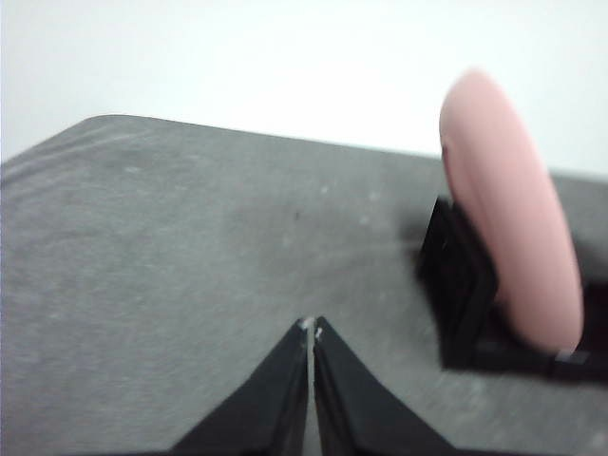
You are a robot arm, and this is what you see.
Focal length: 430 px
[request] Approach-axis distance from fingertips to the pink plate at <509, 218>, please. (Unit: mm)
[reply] 115 mm
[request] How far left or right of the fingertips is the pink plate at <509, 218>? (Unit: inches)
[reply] right: 4.2 in
